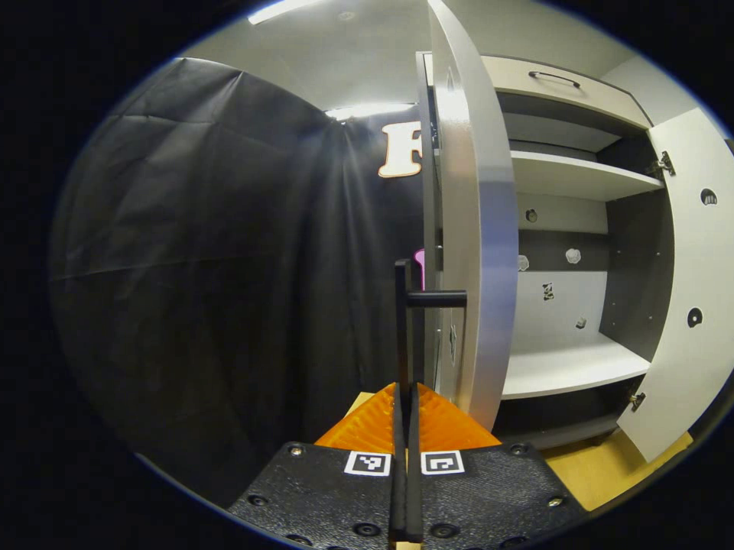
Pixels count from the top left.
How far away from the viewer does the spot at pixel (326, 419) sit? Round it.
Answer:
89 centimeters.
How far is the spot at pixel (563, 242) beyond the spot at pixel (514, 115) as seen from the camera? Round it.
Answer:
15 centimeters.
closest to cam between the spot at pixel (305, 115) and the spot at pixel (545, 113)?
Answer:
The spot at pixel (545, 113).
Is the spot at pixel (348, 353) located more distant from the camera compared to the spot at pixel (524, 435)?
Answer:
Yes.
